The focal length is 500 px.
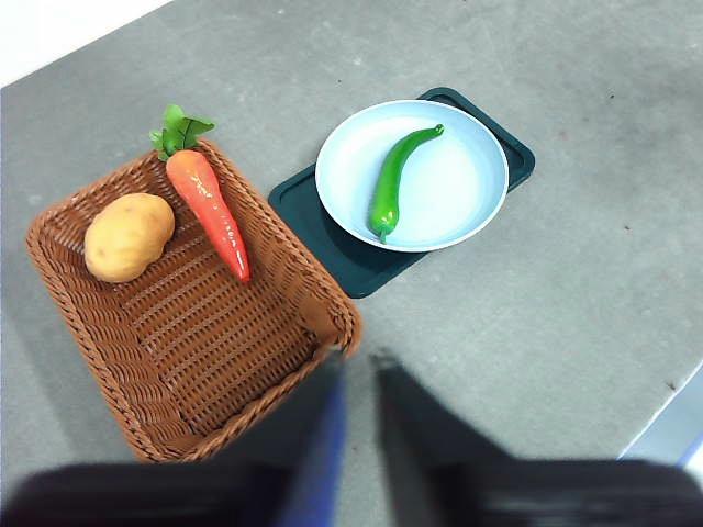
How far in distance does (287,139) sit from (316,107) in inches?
2.41

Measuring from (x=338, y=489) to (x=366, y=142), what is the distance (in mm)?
365

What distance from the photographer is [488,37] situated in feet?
2.15

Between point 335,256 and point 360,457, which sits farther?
point 335,256

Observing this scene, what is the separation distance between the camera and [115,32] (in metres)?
0.69

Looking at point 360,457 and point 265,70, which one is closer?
point 360,457

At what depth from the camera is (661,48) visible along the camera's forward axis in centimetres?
63.4

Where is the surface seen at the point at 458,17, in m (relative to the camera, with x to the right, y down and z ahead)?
(0.133, -0.334, 0.676)

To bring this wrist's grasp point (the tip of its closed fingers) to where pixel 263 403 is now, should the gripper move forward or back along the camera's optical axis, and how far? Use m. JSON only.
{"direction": "forward", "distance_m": 0.243}

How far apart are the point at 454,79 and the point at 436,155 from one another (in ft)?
0.41

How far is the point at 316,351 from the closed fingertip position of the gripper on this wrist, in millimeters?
313

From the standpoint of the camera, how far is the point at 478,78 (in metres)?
0.62

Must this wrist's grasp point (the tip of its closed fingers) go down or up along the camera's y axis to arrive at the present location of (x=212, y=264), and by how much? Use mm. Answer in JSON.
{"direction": "up", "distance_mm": 27}

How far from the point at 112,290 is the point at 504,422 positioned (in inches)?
15.00

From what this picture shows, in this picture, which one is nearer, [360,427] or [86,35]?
[360,427]

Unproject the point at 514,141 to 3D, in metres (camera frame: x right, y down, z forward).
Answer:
(0.175, -0.139, 0.564)

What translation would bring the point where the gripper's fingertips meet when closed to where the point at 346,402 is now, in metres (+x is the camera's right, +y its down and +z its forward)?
(-0.011, 0.094, 0.303)

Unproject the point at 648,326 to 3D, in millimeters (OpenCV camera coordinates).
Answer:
(265, 57, 460)

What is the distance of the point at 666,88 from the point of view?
0.60m

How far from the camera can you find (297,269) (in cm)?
43.9

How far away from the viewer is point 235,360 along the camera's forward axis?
446mm

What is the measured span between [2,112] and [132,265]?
1.128 feet

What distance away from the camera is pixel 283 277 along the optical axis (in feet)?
1.51

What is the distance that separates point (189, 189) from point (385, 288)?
0.685ft

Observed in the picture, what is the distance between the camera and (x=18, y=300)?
1.625ft

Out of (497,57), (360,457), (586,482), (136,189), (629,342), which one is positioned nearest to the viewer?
(586,482)

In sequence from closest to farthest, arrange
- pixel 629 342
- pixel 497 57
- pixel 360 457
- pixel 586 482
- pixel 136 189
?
1. pixel 586 482
2. pixel 360 457
3. pixel 629 342
4. pixel 136 189
5. pixel 497 57
